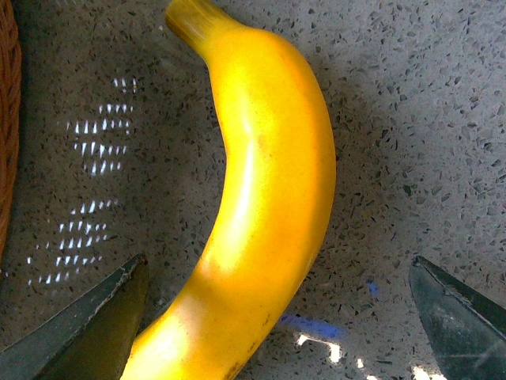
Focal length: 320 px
move needed by the fingertips to reach the basket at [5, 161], gripper frame
(a) right: 113 mm / up: 15 mm / forward: 45 mm
(b) left: 113 mm / up: 15 mm / forward: 45 mm
=> (b) left: 113 mm / up: 15 mm / forward: 45 mm
